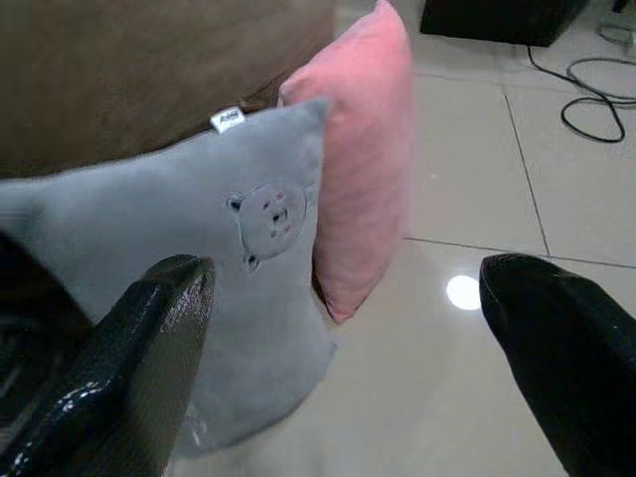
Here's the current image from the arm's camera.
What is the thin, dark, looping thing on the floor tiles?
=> It is a cable.
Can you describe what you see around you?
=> Two plush pillows, one grey with a cartoon animal face and one pink, lean against a large brown padded surface. They stand on a glossy pale tiled floor between my dark gripper fingers. A black object and a dark cable lie on the floor further back.
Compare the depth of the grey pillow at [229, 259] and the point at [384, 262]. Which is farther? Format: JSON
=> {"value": "point at [384, 262]"}
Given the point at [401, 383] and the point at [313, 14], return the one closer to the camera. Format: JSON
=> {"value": "point at [313, 14]"}
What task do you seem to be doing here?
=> Probably picking up a pillow
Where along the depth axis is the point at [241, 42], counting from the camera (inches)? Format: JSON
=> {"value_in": 15.6}
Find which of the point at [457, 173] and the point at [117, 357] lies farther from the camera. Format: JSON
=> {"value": "point at [457, 173]"}
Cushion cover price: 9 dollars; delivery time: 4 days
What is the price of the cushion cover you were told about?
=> 9 dollars
